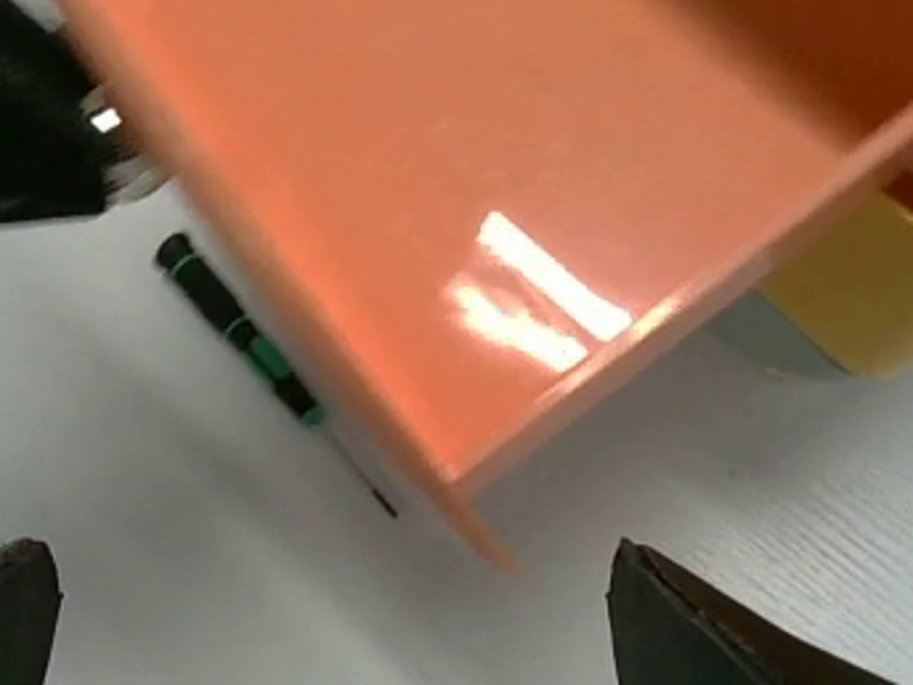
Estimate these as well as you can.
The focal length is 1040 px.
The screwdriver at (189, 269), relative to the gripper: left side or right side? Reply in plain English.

Left!

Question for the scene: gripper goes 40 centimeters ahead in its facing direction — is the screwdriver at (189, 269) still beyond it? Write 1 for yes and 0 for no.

0

